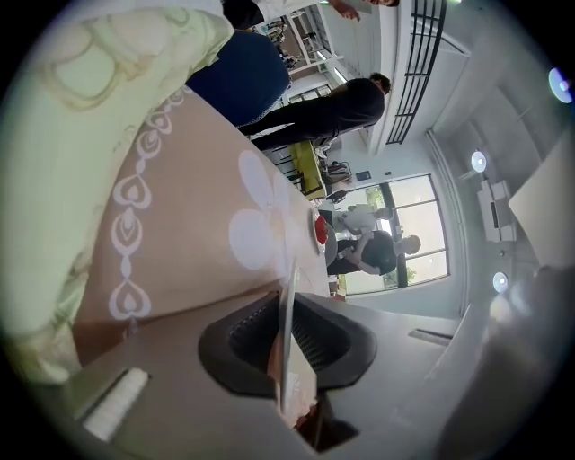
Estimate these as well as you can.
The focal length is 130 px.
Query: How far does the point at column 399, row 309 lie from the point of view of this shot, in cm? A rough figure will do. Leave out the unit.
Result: 279
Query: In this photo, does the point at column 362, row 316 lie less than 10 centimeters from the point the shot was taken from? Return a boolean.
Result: true
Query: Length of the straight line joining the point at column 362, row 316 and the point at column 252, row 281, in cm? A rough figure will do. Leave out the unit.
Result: 9
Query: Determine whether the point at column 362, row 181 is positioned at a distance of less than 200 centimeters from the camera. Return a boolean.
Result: false
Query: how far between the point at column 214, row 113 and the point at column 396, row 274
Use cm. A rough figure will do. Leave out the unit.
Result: 454
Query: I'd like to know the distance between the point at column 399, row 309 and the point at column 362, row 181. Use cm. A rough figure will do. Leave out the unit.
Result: 389
